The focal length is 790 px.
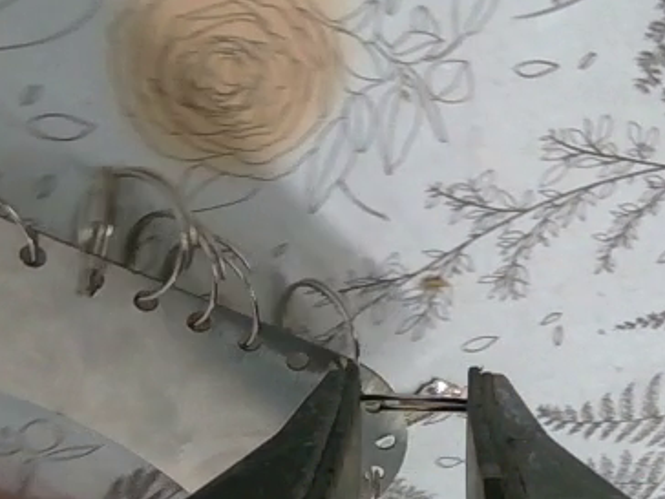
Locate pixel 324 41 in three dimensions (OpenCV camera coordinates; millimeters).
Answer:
(-1, -38, 146)

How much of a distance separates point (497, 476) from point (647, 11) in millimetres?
108

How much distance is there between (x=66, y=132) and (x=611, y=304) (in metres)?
0.122

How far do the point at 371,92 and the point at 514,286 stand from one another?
55 millimetres

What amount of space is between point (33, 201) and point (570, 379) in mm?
124

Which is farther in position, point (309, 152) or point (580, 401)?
point (580, 401)

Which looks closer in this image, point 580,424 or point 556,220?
point 556,220

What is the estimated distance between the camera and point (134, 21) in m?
0.140

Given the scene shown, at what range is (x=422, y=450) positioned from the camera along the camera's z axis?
0.186 metres

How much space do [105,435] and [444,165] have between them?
9.0 cm

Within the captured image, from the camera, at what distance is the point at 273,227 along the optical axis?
0.519ft

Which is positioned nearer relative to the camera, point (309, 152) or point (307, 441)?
point (307, 441)

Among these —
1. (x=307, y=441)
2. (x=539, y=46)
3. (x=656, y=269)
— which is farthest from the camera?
(x=656, y=269)

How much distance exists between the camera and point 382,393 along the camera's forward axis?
0.178 meters

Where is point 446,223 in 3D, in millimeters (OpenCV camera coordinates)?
(24, -5, 164)

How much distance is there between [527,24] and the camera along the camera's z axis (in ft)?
0.495

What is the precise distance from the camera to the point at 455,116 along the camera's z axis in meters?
0.156

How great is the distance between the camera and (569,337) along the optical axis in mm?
181

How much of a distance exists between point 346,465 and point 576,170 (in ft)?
0.317

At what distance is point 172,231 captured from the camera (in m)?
0.155

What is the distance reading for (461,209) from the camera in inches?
6.44

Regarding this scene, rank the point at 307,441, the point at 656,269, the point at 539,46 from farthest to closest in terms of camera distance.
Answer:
the point at 656,269
the point at 539,46
the point at 307,441

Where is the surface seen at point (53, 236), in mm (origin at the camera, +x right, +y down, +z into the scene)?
(-50, -2, 151)
